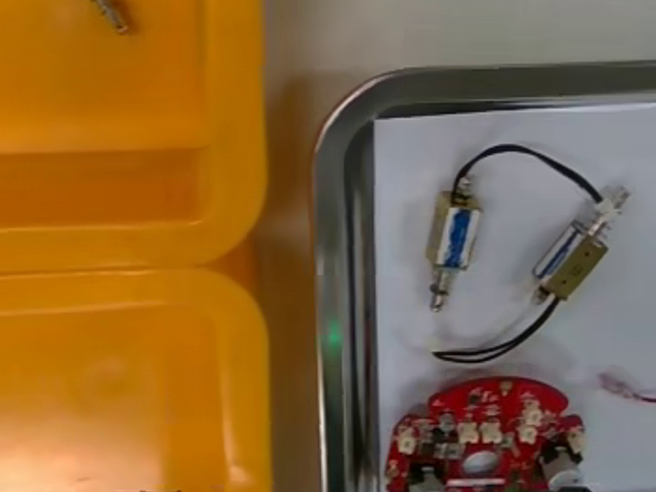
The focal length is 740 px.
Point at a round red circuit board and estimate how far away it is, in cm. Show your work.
Position in the image: (466, 449)
Endpoints: (387, 490), (567, 403)
Size in the image = √((567 - 387)² + (490 - 403)²) = 200 px
Physical size ≈ 9.3 cm
Depth = focal length × physical size / size in the image = 740 × 9.3 / 200 = 34.4 cm
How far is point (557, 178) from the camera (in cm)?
31.2
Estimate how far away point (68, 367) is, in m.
0.306
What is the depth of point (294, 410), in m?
0.329
